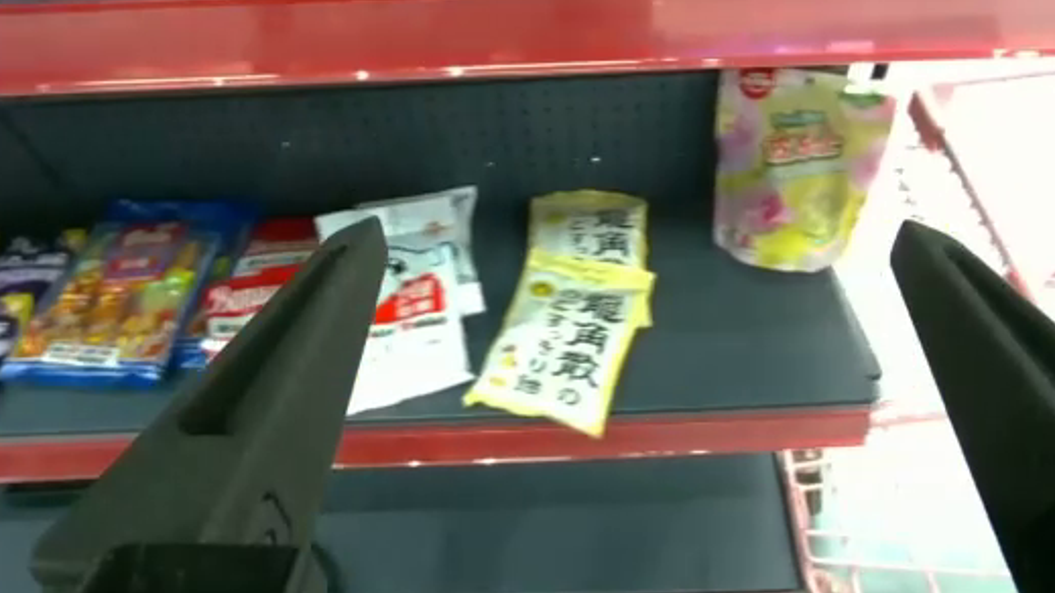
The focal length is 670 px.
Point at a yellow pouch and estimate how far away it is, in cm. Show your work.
Pixel: (578, 305)
Edge pixels: (504, 320), (622, 360)
Apparent size = √((622 - 504)² + (360 - 320)²) = 125 px
True size ≈ 12.3 cm
Distance = focal length × true size / apparent size = 670 × 12.3 / 125 = 65.9 cm
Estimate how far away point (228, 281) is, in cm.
69.0
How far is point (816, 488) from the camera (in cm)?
102.4
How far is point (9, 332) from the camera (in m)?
0.69
